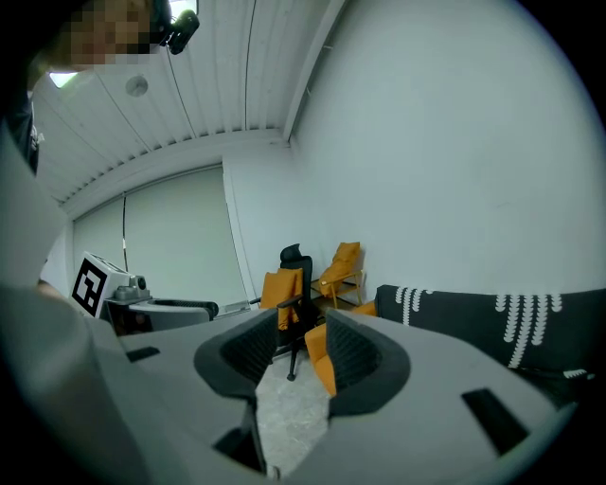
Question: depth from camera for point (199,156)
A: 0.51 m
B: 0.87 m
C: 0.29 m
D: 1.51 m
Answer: D

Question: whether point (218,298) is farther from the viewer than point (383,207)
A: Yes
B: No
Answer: A

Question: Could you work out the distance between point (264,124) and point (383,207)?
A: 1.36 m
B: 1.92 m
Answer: B

